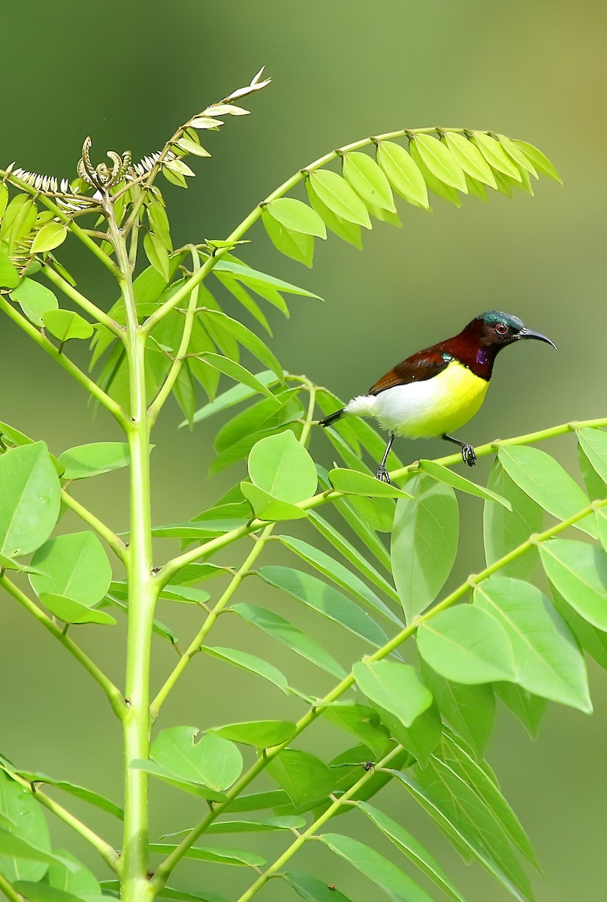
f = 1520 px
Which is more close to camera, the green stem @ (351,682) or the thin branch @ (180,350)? the green stem
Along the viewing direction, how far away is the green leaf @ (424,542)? approximately 0.601 meters
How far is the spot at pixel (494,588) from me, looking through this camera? approximately 0.526 meters
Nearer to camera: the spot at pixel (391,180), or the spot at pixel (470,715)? the spot at pixel (470,715)
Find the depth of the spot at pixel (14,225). approximately 0.601 meters
